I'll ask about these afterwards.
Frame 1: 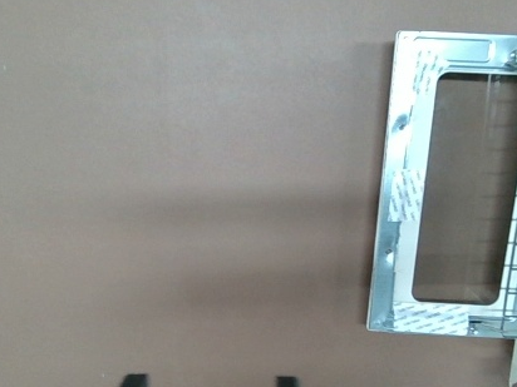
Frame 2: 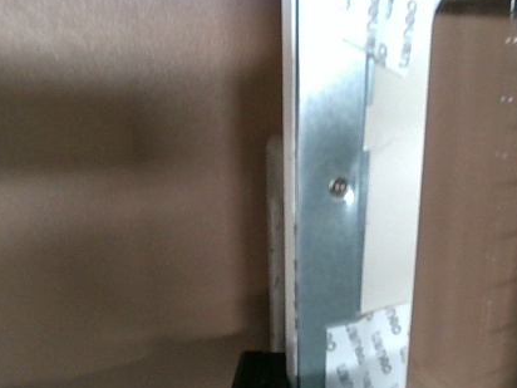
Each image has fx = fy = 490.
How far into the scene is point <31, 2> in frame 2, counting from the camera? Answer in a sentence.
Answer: The camera is 128 mm from point <31, 2> in frame 2.
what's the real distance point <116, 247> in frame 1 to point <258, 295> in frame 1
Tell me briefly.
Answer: ~160 mm
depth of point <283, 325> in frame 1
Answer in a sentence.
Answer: It's about 522 mm away.
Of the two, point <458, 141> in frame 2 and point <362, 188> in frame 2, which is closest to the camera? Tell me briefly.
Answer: Looks like point <362, 188> in frame 2.
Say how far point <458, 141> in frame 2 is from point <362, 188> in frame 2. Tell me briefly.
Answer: Around 83 mm, point to point.
